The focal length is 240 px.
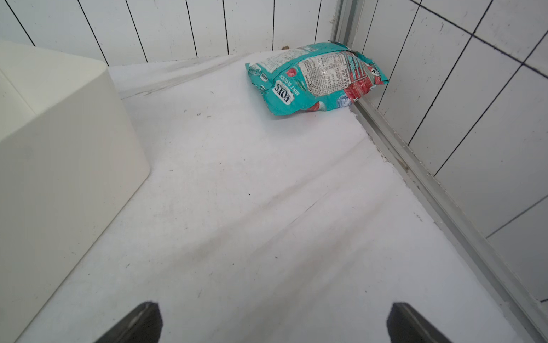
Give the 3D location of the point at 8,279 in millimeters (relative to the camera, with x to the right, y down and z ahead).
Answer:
(-147, 56, 130)

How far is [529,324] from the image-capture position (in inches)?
6.46

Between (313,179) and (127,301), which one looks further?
(313,179)

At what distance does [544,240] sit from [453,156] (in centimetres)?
10.7

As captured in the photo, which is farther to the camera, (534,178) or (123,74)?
(123,74)

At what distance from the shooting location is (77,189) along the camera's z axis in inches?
6.21

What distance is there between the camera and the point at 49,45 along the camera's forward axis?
0.349 meters

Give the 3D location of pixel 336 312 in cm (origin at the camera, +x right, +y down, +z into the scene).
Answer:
(4.3, 9.0, 15.9)

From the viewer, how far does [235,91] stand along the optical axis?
341mm

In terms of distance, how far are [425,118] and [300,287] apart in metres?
0.269

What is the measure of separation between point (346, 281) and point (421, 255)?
6.9 centimetres

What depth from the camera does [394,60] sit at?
352mm

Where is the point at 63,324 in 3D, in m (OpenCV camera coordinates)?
(-0.135, 0.092, 0.151)

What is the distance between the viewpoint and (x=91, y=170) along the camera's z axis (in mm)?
165

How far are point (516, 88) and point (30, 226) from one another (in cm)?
38.6

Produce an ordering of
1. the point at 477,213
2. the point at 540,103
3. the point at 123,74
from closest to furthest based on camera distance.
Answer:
the point at 540,103 → the point at 477,213 → the point at 123,74

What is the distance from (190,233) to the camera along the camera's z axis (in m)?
0.195

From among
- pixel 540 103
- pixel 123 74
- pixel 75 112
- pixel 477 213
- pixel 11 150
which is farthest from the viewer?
pixel 123 74

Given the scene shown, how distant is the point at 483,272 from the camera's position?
185mm

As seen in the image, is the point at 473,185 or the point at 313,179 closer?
the point at 313,179

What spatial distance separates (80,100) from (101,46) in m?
0.288

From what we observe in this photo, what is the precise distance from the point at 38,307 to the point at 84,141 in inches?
4.11

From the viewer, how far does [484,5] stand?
23.6cm
